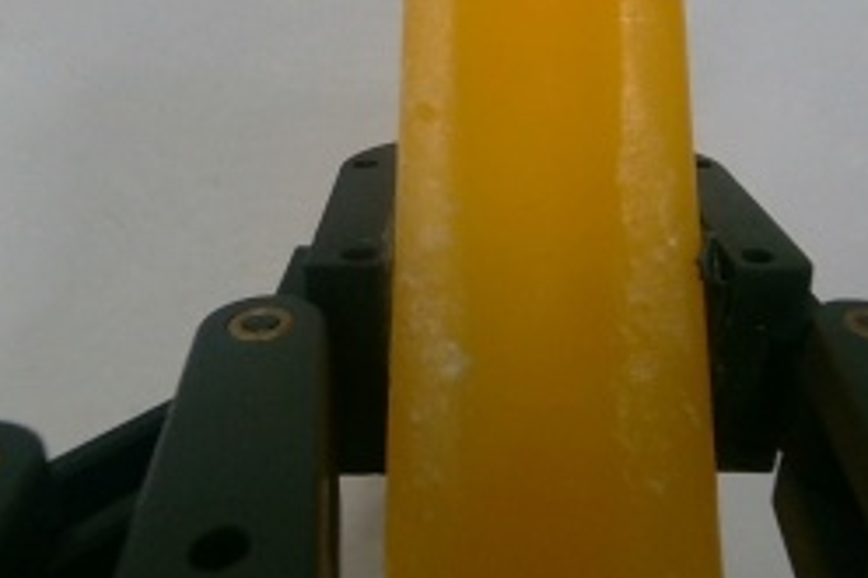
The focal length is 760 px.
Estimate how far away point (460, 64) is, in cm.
8.8
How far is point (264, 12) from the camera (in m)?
0.162
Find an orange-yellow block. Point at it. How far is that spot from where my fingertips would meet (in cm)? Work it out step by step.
Where the fingertips would meet: at (509, 191), depth ≈ 10.8 cm
Orange-yellow block: at (551, 415), depth ≈ 7.4 cm
Ahead = object depth − fingertip depth = 7.4 − 10.8 = -3.4 cm
Right of the fingertips ≈ 0.3 cm
Down from the fingertips ≈ 2.3 cm
Distance = √(ahead² + right² + down²) = √((-3.4)² + 0.3² + 2.3²) = 4.1 cm
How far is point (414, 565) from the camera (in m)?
0.069
